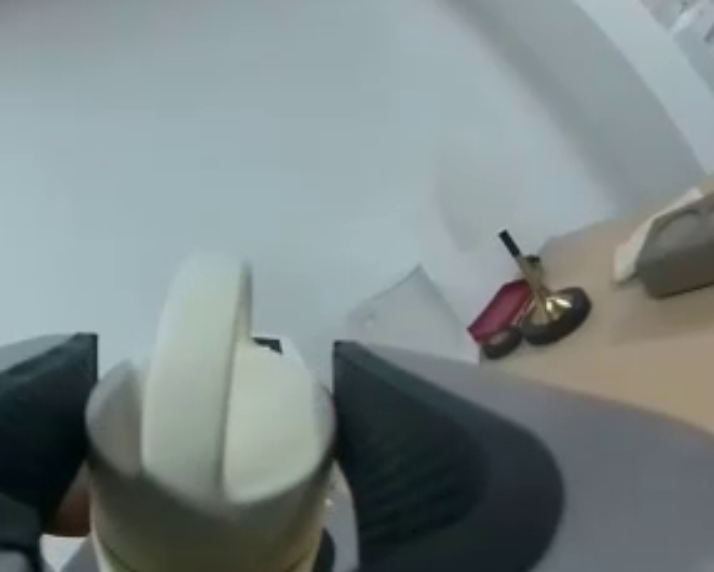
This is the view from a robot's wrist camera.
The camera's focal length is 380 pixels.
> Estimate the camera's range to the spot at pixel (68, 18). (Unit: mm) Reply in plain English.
About 635mm from the camera.
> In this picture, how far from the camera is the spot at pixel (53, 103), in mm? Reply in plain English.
621mm or so.
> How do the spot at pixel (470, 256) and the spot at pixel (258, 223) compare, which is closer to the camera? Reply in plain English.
The spot at pixel (258, 223) is nearer.
